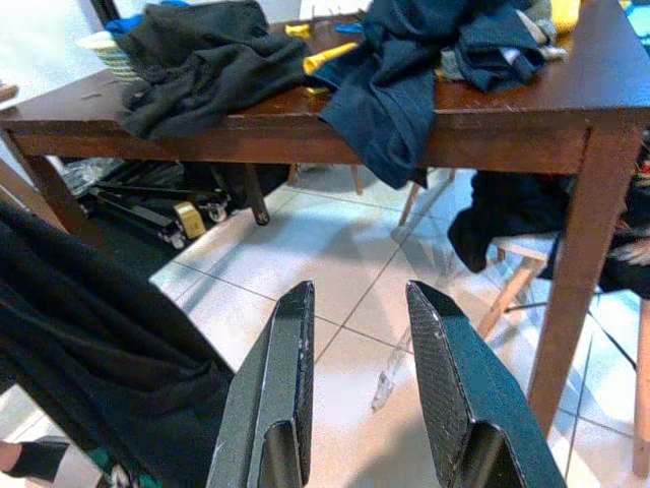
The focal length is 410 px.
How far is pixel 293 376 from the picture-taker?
0.244ft

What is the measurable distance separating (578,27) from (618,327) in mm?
735

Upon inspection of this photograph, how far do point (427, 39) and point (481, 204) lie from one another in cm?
39.0

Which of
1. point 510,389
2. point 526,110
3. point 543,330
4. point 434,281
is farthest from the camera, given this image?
point 434,281

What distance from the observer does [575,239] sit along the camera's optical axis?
44.5 centimetres

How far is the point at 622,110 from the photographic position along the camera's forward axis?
35.2 centimetres

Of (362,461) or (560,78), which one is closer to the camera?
(560,78)

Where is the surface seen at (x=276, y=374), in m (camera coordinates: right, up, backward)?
(-0.009, -0.025, -0.075)

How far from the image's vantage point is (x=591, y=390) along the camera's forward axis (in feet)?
2.82

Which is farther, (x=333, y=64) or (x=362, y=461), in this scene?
(x=362, y=461)

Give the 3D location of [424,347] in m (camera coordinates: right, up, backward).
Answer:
(0.022, -0.024, -0.093)

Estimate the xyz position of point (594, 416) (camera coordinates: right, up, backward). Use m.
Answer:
(0.538, -0.351, -0.820)

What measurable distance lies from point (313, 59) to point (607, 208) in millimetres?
409

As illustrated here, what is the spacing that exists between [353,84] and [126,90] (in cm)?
33.2

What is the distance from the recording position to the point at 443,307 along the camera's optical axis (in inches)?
3.59

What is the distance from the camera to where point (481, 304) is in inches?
43.15

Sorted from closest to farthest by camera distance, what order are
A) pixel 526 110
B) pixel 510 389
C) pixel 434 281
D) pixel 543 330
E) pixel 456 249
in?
pixel 510 389, pixel 526 110, pixel 543 330, pixel 456 249, pixel 434 281

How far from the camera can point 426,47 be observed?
0.46m

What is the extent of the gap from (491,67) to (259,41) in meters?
0.32

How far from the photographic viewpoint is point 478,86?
42.9 centimetres

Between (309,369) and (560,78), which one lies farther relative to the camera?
(560,78)

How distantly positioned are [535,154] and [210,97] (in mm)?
384

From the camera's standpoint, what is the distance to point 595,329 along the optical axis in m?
0.97
